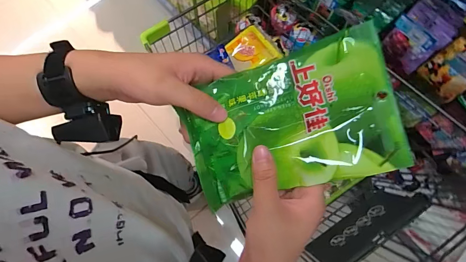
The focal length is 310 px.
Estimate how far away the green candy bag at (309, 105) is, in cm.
30.2
